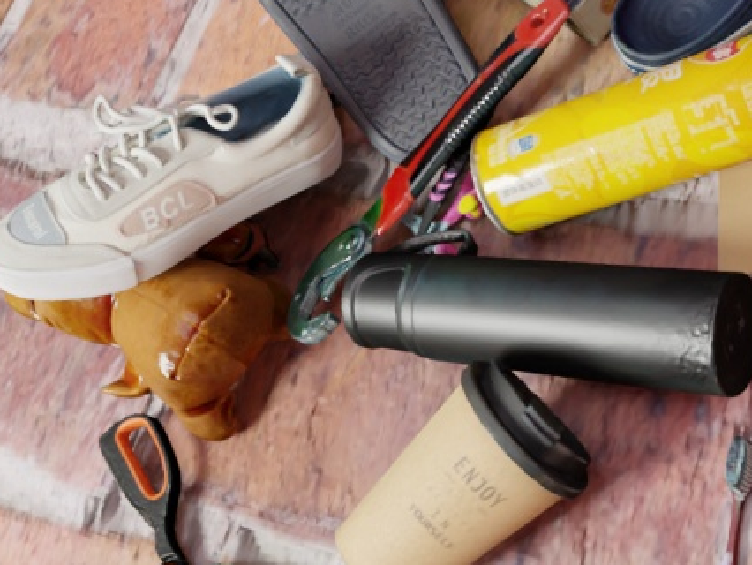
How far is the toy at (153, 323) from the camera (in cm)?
107.4
